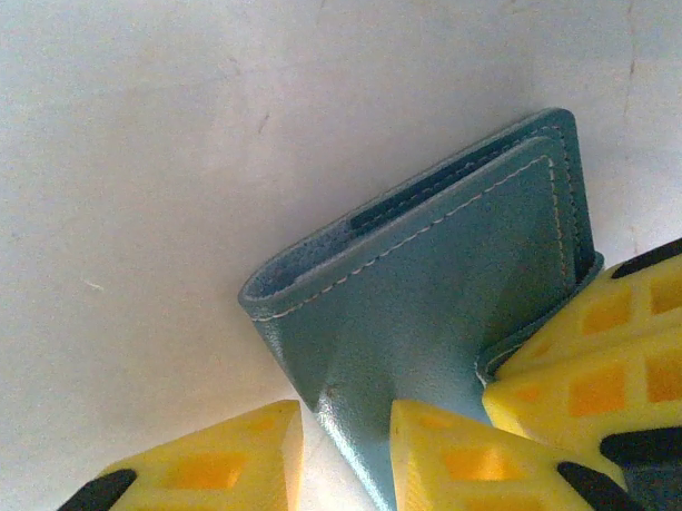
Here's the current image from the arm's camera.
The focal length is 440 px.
depth to the spot at [272, 189]	8.2cm
the creased cover seen at [428, 293] depth from viewpoint	8.8cm
the spot at [138, 38] depth value	6.6cm
Euclidean distance the spot at [587, 467] to the creased cover seen at [428, 293]	3.9cm
camera-to-spot at [587, 467] distance	6.3cm
camera range to the spot at [567, 76]	10.2cm
camera depth of the spot at [399, 402]	8.8cm
3D distance between the spot at [272, 189] and the spot at [138, 38]	3.2cm
